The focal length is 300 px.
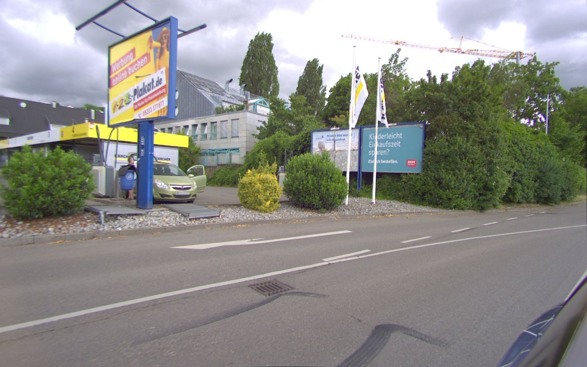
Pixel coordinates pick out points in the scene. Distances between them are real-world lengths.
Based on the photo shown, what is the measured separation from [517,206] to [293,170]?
1467 cm

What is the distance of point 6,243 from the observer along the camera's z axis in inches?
231

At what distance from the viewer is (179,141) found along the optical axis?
2192 centimetres

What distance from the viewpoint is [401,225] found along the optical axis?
10.2 meters

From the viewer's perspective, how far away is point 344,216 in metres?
11.4

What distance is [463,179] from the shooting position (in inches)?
598

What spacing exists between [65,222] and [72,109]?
219 ft

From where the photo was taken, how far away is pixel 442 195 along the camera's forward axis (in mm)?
15765

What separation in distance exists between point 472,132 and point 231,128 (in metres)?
23.5

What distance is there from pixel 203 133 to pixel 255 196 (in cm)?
2794

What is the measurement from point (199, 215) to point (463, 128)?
1380 centimetres

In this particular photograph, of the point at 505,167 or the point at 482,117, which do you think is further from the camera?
the point at 505,167

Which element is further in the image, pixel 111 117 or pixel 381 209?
pixel 381 209

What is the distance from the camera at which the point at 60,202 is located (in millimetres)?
6926

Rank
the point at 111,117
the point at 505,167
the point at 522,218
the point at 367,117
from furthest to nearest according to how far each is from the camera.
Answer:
the point at 367,117, the point at 505,167, the point at 522,218, the point at 111,117

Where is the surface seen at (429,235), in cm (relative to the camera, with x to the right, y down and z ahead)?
(398, 151, 866)

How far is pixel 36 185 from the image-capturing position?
6505 mm

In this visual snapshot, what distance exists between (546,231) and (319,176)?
298 inches

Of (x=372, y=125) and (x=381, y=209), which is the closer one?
(x=381, y=209)

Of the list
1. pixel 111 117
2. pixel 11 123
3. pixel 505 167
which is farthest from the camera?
pixel 11 123

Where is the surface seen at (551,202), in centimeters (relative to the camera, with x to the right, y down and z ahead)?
(1808, 149, 2095)

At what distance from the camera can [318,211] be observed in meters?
11.6

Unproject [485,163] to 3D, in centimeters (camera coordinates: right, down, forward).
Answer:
(1005, -80, 1559)
